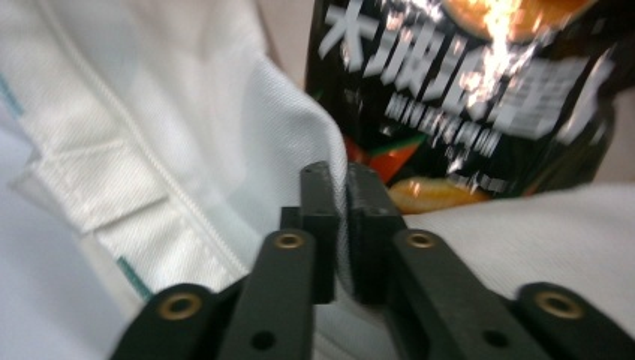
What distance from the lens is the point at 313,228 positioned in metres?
0.078

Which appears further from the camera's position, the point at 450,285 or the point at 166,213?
the point at 166,213

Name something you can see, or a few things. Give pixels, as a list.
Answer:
- white cloth (186, 113)

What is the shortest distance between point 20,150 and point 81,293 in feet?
0.456

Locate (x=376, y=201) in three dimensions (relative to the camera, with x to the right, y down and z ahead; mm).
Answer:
(15, 6, 82)

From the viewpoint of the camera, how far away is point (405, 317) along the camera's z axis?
6.8 centimetres

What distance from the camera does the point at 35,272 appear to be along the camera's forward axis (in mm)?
177

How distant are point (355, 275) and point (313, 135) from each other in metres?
0.046

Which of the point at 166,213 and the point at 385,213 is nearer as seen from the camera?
the point at 385,213

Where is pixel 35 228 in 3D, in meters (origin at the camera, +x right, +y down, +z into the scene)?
(-0.170, 0.030, 0.195)

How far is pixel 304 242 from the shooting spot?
70mm

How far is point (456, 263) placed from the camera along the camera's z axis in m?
0.062

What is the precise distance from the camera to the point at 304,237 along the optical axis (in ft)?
0.234

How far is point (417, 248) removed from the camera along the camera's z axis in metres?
0.066

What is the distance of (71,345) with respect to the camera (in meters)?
0.153

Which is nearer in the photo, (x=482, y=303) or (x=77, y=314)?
(x=482, y=303)

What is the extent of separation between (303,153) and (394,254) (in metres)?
0.053

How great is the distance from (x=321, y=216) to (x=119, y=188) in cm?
10.4
